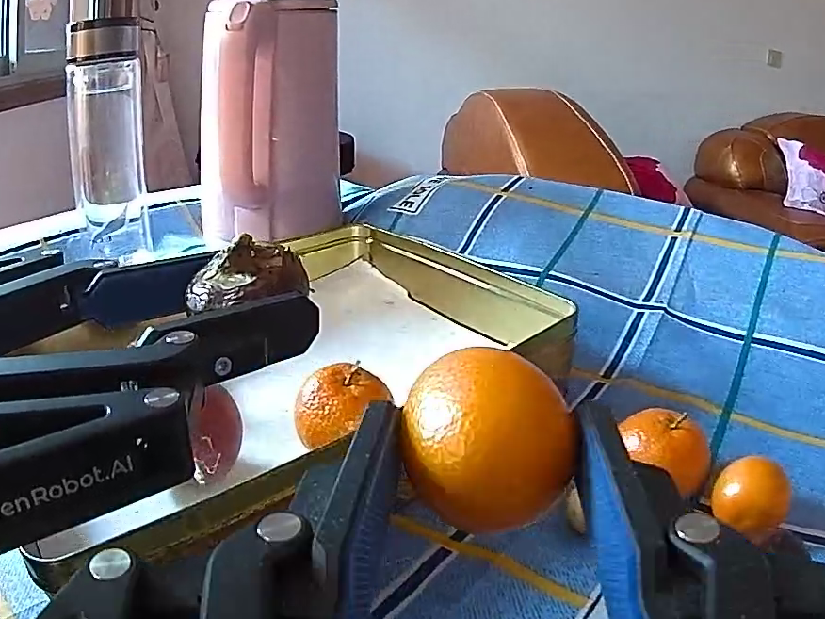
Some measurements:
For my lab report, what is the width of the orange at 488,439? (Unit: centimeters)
roughly 3.4 cm
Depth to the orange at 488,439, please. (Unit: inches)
roughly 4.0 in
